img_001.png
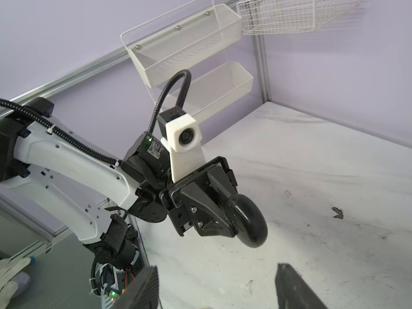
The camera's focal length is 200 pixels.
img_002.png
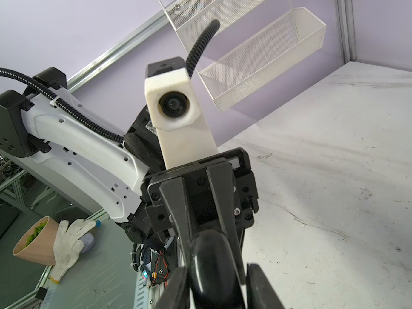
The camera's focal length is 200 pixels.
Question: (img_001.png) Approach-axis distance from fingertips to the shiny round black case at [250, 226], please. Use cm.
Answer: Something like 6.8 cm.

